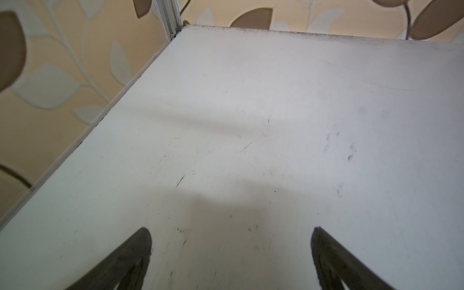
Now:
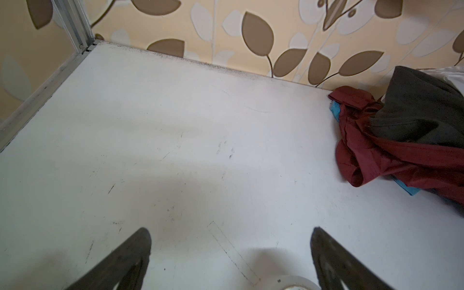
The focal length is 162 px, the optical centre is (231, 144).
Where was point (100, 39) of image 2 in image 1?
[186, 24]
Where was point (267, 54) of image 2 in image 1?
[404, 3]
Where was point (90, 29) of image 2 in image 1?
[179, 16]
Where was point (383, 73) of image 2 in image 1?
out of view
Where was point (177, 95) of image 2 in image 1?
[262, 71]
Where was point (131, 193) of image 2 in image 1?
[202, 192]
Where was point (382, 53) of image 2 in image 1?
out of view
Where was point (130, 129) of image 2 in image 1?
[207, 110]
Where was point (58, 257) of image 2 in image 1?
hidden
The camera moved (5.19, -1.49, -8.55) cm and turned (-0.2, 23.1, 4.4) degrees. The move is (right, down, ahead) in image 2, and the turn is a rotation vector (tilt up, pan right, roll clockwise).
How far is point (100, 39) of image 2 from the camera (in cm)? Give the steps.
In image 1: (186, 24)
Lens distortion: small, but non-square pixels can throw off triangulation
Depth ≈ 41.9 cm
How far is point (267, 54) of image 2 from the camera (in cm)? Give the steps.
In image 1: (404, 3)
Lens distortion: small, but non-square pixels can throw off triangulation
Depth ≈ 46.7 cm
